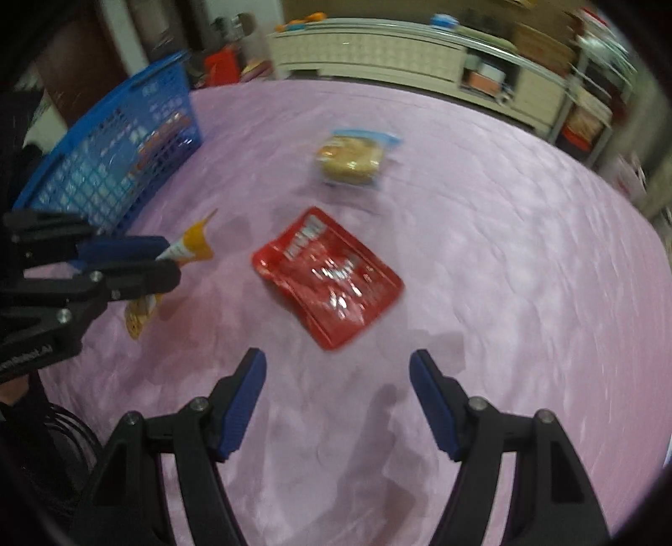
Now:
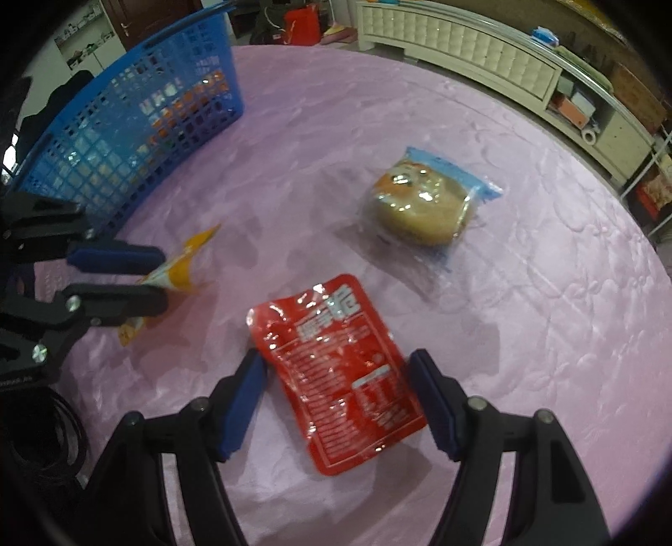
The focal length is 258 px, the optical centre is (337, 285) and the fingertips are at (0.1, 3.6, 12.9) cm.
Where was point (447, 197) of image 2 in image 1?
[365, 149]
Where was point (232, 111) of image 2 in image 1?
[194, 141]
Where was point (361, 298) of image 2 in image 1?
[326, 219]
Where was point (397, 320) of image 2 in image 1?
[354, 228]
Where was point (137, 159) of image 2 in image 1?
[127, 183]
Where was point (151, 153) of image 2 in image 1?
[137, 178]
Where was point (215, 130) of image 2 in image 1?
[184, 156]
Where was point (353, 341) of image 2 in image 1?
[325, 247]
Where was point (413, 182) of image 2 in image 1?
[341, 146]
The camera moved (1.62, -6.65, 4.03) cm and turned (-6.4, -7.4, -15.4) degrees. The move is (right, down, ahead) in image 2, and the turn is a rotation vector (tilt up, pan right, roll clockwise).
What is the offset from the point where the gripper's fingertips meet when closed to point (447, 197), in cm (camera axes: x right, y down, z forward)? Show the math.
Same point in image 1: (365, 149)
Lens distortion: too large to triangulate
Estimated depth ≈ 11.9 cm
Right of the camera ≈ 5.7 cm
Down from the camera ≈ -4.6 cm
Offset = (right, down, depth) − fingertips = (5.7, -4.6, 11.9) − (0.1, 3.6, 12.9) = (5.6, -8.2, -1.0) cm
Between the fingers? no
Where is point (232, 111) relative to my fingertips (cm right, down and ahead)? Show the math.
Same point in image 1: (194, 141)
Lens distortion: too large to triangulate
Estimated depth ≈ 18.6 cm
Right of the camera ≈ -9.9 cm
Down from the camera ≈ -16.4 cm
Offset = (right, down, depth) − fingertips = (-9.9, -16.4, 18.6) − (0.1, 3.6, 12.9) = (-10.0, -20.0, 5.7) cm
Between the fingers? no
